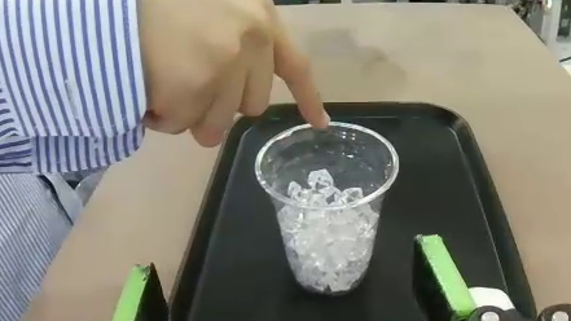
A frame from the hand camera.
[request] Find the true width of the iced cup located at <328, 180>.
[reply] 8.0 centimetres.
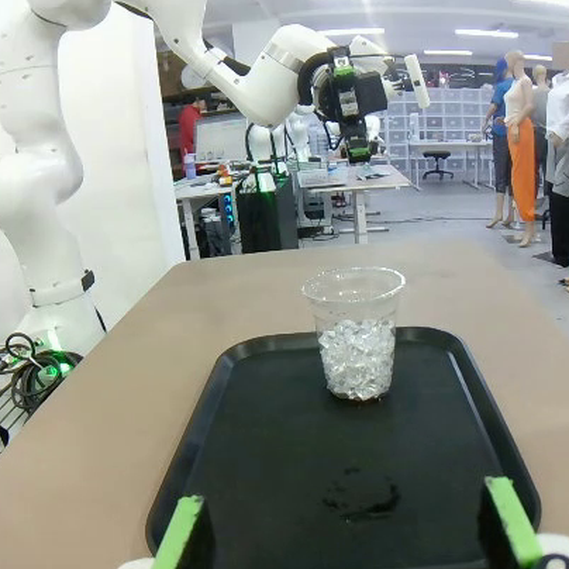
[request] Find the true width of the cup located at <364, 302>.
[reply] 6.9 centimetres.
